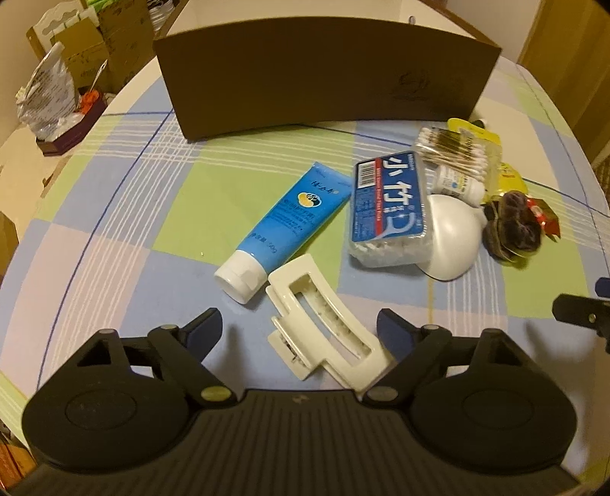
The range from the camera to the brown box near [324, 73] is 0.220 m.
The depth of the blue tube near [290, 225] is 0.193 m.
To grasp the blue tube near [290, 225], the gripper must open about 0.034 m.
